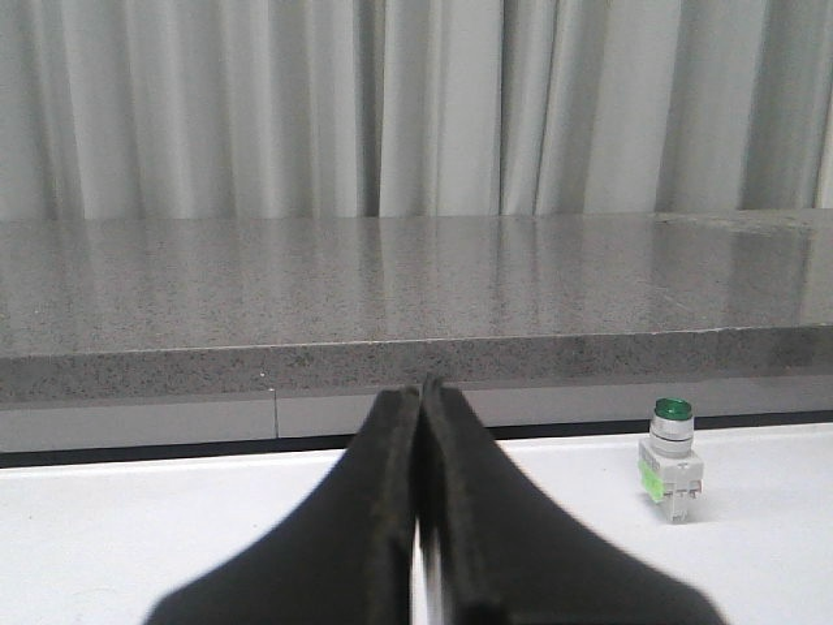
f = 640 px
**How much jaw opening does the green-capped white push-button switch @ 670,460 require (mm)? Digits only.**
40

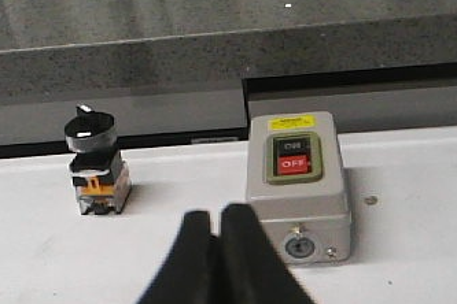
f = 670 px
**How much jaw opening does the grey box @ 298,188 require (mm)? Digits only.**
57

